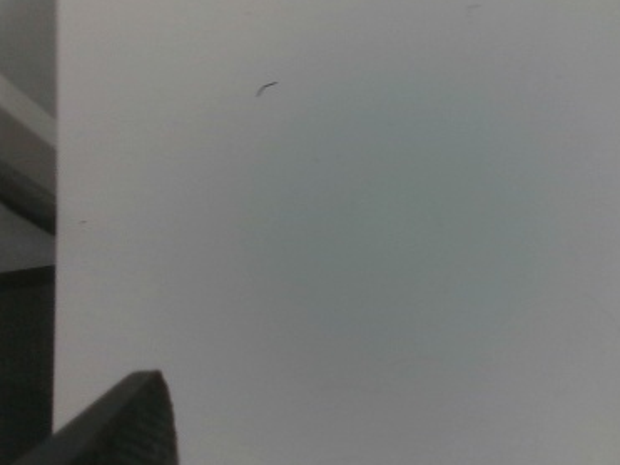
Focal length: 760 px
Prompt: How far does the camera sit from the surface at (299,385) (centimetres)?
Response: roughly 42.9 centimetres

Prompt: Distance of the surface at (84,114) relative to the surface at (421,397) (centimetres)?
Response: roughly 29.3 centimetres

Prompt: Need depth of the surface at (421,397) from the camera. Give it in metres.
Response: roughly 0.410 metres

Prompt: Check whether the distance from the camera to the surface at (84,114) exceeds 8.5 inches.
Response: yes

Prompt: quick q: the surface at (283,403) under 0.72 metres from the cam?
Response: yes

